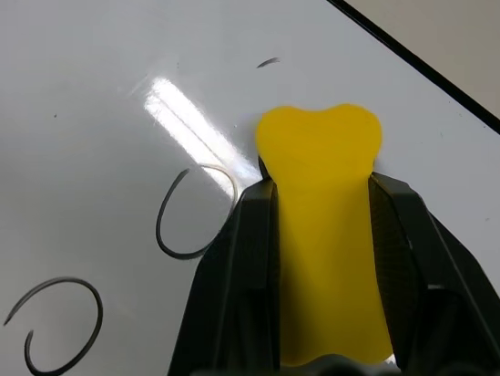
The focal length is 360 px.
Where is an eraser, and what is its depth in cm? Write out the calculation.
Pixel: (321, 212)
Opposite edges: (317, 111), (328, 352)
Span in pixels = √((328 - 317)² + (352 - 111)²) = 241 px
Actual span ≈ 6.2 cm
Depth = focal length · actual span / span in pixels = 360 · 6.2 / 241 = 9.3 cm
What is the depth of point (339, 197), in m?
0.09
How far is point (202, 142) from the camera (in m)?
0.12
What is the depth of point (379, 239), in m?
0.09
